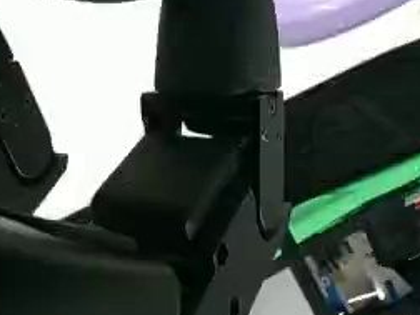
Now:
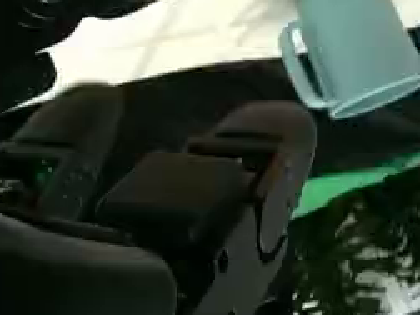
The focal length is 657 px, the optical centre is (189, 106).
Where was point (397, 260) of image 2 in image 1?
out of view
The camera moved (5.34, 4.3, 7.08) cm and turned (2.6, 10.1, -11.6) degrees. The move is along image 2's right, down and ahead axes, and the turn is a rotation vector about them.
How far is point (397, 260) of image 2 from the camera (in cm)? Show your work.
Same point in image 1: out of view, so can't triangulate
Estimated depth ≈ 407.9 cm
